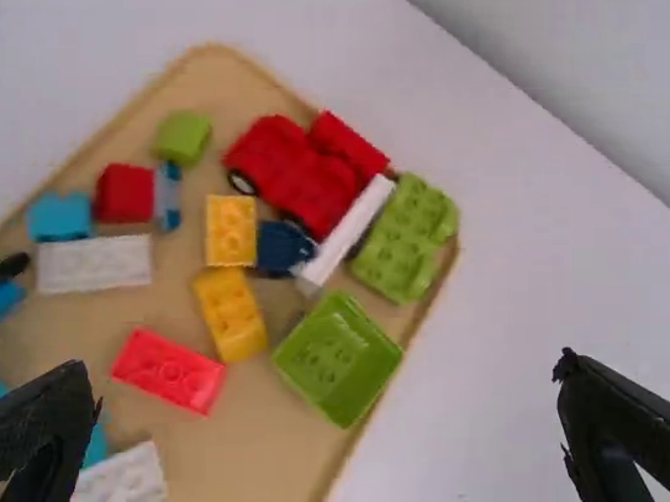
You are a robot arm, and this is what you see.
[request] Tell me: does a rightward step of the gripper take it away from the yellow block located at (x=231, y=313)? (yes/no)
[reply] Yes.
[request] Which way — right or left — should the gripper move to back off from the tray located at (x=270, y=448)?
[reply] Right.
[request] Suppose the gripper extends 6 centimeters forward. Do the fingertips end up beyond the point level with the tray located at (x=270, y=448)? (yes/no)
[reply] No.
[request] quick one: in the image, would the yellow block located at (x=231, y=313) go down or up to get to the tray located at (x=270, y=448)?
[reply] Down.
